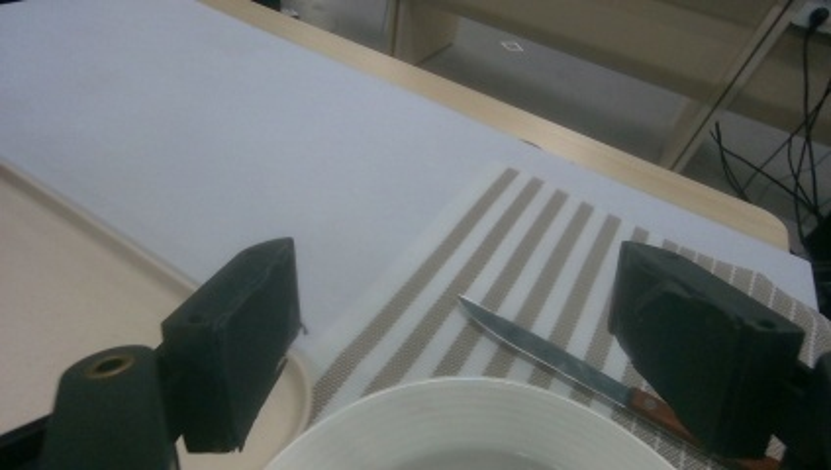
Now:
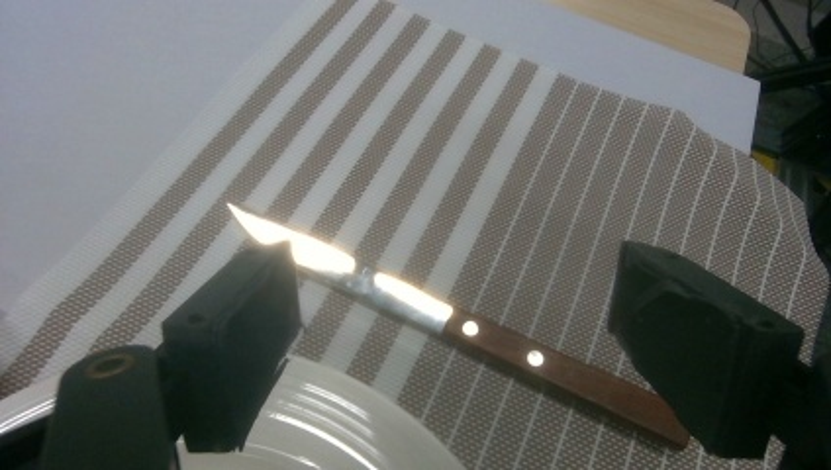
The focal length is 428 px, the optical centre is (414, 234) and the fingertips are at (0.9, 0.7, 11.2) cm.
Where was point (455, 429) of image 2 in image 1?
out of view
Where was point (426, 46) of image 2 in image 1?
[568, 210]
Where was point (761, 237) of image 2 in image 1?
out of view
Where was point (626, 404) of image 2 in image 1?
out of view
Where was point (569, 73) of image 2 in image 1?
[671, 239]
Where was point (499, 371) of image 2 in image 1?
[671, 444]
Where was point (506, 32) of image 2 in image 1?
[623, 208]
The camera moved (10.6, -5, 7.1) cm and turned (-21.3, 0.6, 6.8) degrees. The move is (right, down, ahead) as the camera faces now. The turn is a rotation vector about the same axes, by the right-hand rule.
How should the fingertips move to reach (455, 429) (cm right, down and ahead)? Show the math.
Match in image 1: out of view, so can't triangulate
Depth by eye ≈ 16.3 cm
Right of the camera = (x − centre x) × depth / focal length = (455 − 414) × 16.3 / 428 = 1.6 cm
Down from the camera = (y − centre y) × depth / focal length = (429 − 234) × 16.3 / 428 = 7.4 cm
From the fingertips = (right, down, depth) − fingertips = (1.6, 7.4, 16.3) − (0.9, 0.7, 11.2) = (0.7, 6.7, 5.1) cm
If I closed now, would that point be between the fingertips? no
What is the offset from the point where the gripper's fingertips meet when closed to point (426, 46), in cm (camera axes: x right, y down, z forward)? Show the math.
Match in image 1: (568, 210)
Lens distortion: small
Corrected for the turn = (568, 210) rotated by (21.3, -0.6, -6.8) degrees = (564, 19)
Parallax in x = 564 − 426 = 138 px
Pixels from centre = 564 − 414 = 150 px
Depth = (focal length × move right − pixels from centre × move ahead) / parallax = (428 × 10.6 − 150 × 7.1) / 138 = (4536.8 − 1065) / 138 = 3471.8 / 138 = 25.2 cm
Right of the camera = (x − centre x) × depth / focal length = (426 − 414) × 25.2 / 428 = 0.7 cm
Down from the camera = (y − centre y) × depth / focal length = (46 − 234) × 25.2 / 428 = -11.1 cm
From the fingertips = (right, down, depth) − fingertips = (0.7, -11.1, 25.2) − (0.9, 0.7, 11.2) = (-0.2, -11.8, 14.0) cm
If I closed now, would that point be between the fingertips? no
